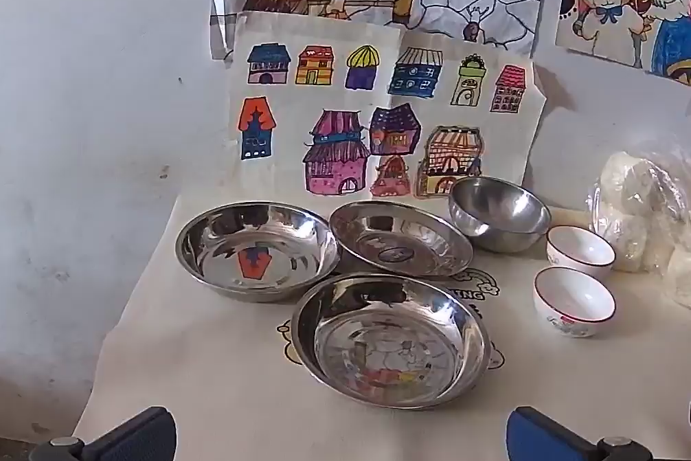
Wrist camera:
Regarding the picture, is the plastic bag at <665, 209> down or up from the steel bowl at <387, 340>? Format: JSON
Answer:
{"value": "up"}
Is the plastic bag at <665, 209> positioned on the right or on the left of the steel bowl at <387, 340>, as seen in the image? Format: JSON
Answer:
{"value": "right"}
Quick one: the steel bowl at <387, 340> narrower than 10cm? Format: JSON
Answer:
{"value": false}
